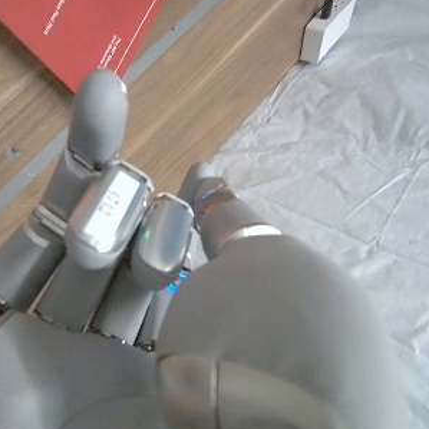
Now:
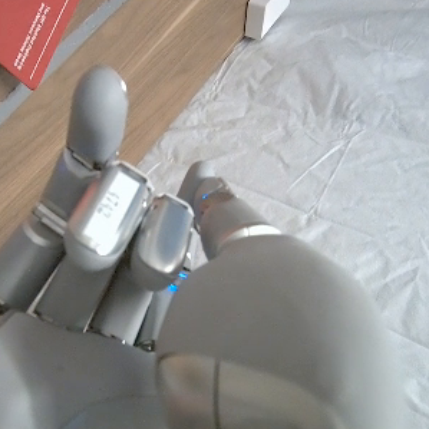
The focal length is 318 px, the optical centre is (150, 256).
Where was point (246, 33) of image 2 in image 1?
[301, 57]
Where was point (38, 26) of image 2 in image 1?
[108, 56]
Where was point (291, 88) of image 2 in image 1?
[351, 112]
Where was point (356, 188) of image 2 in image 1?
[425, 220]
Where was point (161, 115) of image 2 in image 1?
[212, 138]
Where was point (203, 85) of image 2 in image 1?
[255, 108]
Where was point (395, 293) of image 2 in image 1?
out of view
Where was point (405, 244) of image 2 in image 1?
out of view
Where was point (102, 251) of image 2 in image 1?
moved
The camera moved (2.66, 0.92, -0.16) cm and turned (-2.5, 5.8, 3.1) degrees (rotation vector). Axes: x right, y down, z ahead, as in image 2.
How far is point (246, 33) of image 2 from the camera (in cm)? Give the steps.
Match in image 1: (301, 57)
Lens distortion: small, but non-square pixels can throw off triangulation
Estimated depth: about 75.8 cm
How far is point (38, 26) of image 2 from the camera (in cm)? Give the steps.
Match in image 1: (108, 56)
Lens distortion: small, but non-square pixels can throw off triangulation
Estimated depth: about 32.6 cm
